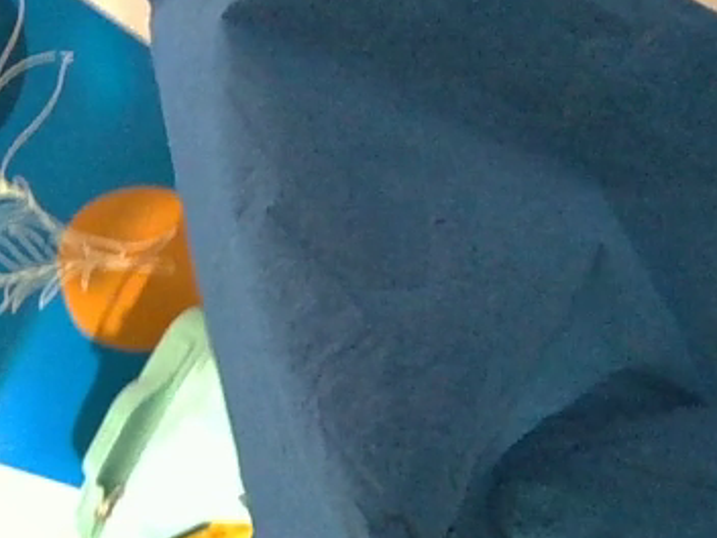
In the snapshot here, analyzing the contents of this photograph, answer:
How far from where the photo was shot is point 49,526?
76.8cm

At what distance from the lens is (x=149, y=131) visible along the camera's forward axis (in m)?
0.76

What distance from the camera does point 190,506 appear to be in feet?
2.15

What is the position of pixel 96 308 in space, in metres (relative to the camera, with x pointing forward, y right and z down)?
(0.757, -0.248, 0.038)

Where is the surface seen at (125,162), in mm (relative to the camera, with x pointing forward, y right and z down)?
(750, -216, -98)

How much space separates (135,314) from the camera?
2.558 ft

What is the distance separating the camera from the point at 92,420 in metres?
0.77

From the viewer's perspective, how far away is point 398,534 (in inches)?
3.04

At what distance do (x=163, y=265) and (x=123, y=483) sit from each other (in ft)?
0.76

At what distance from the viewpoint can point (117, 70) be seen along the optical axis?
0.73 meters

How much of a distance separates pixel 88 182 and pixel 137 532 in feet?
1.03

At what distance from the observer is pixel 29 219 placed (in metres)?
0.71

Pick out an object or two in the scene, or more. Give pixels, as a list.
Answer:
- dark blue napkin [530,247]

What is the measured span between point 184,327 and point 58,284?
5.37 inches
